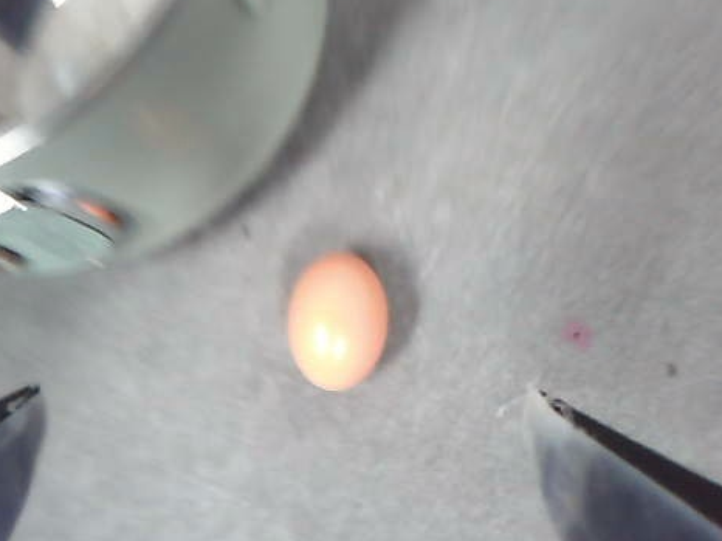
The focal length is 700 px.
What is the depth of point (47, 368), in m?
0.364
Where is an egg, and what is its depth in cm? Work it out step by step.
Pixel: (338, 307)
Endpoints: (338, 251), (338, 389)
Size in the image = 389 - 251 = 138 px
Real size: about 5.9 cm
Depth = focal length * real size / size in the image = 700 * 5.9 / 138 = 29.9 cm
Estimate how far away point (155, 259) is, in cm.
36.1
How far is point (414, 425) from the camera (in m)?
0.306
